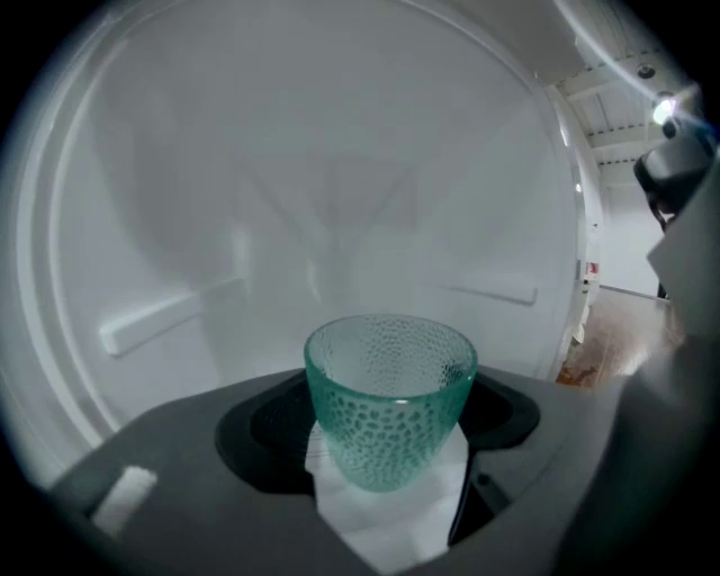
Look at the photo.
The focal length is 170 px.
camera depth of point 429,368: 94 mm.
estimated 3D distance, point 419,277 to point 487,214: 107 mm.
farther one between point 419,277 and point 487,214: Point 419,277.
